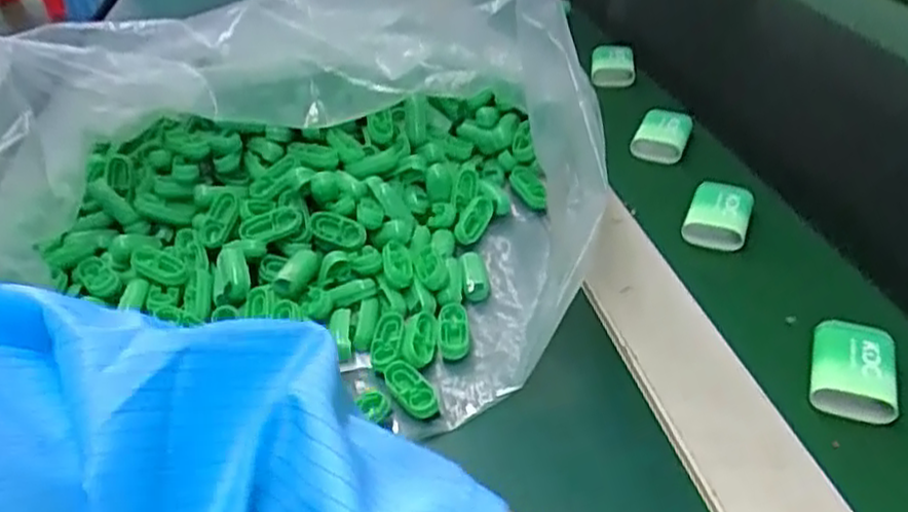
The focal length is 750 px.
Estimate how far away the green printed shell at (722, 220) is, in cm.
45.9
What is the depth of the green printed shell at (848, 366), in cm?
34.9
